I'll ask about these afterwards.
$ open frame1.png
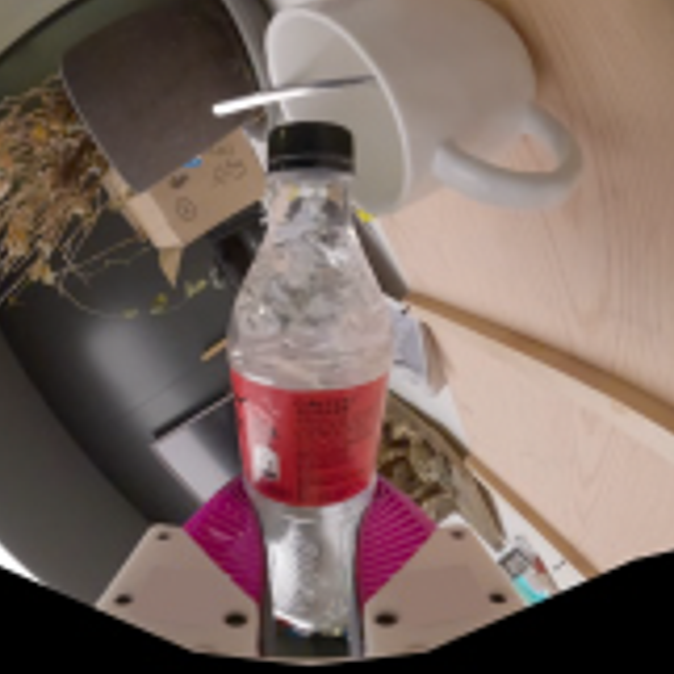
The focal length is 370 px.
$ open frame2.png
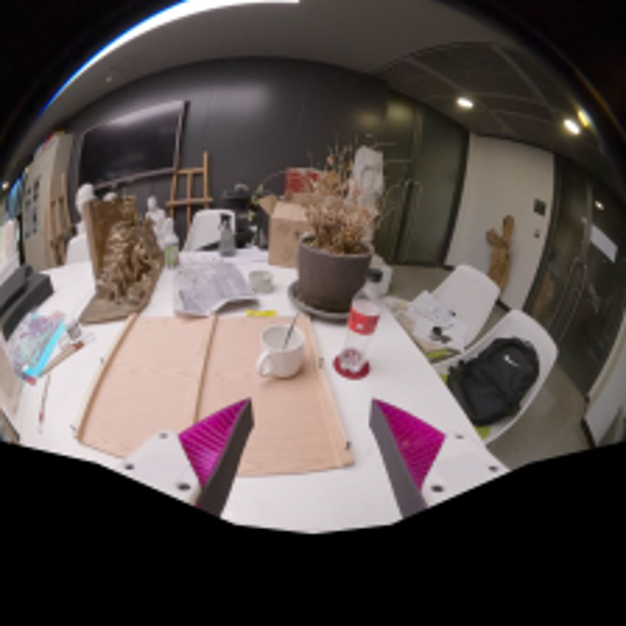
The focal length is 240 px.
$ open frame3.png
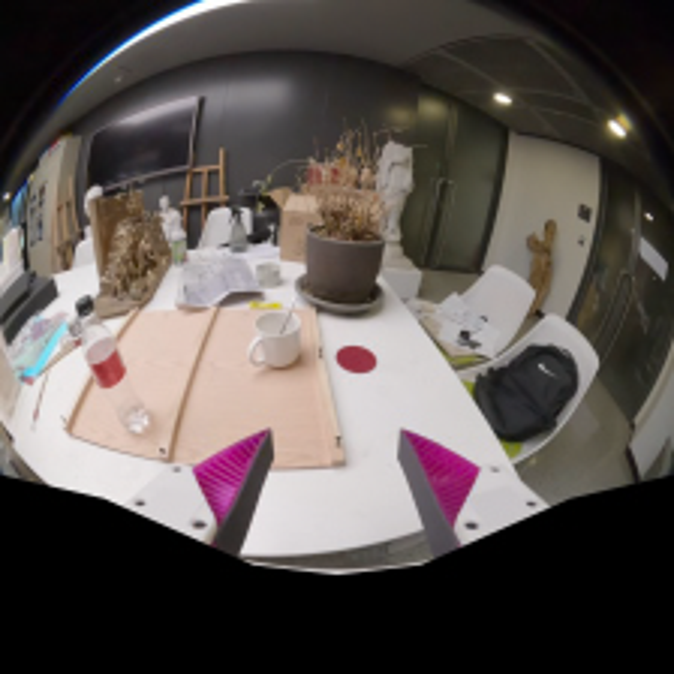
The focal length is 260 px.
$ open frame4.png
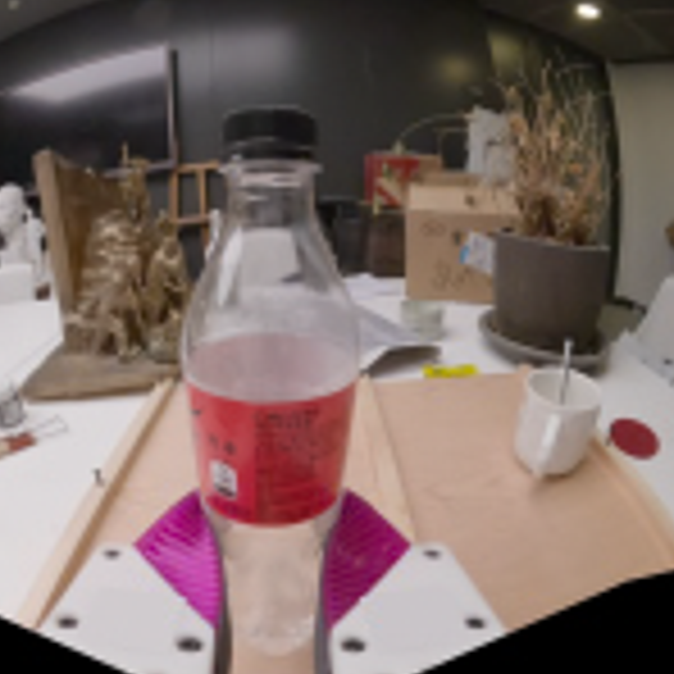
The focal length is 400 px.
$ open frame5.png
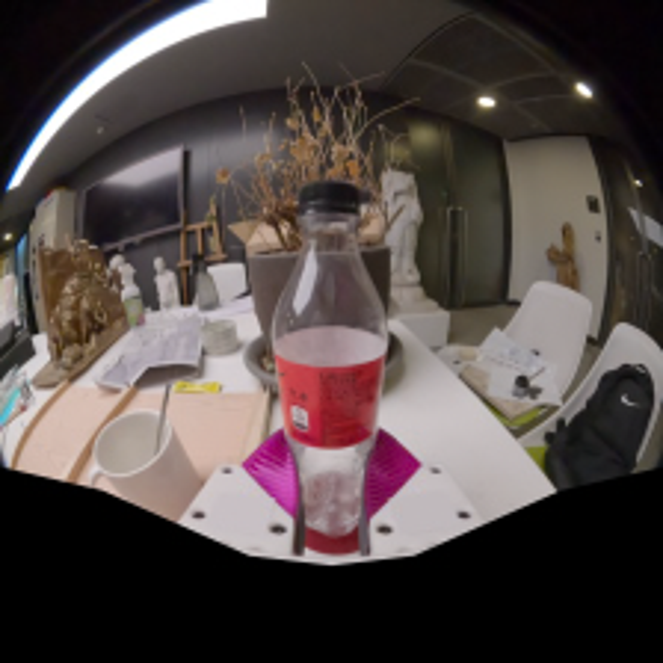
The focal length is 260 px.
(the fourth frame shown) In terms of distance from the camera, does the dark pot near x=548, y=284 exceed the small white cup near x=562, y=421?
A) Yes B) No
A) Yes
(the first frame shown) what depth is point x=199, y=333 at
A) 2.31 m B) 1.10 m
A) 2.31 m
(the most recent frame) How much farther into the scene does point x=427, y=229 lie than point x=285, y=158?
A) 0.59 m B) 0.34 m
A) 0.59 m
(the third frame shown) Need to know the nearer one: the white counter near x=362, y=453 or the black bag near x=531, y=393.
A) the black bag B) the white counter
B) the white counter
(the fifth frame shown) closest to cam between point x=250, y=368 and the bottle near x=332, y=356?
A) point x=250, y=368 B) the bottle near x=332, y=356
B) the bottle near x=332, y=356
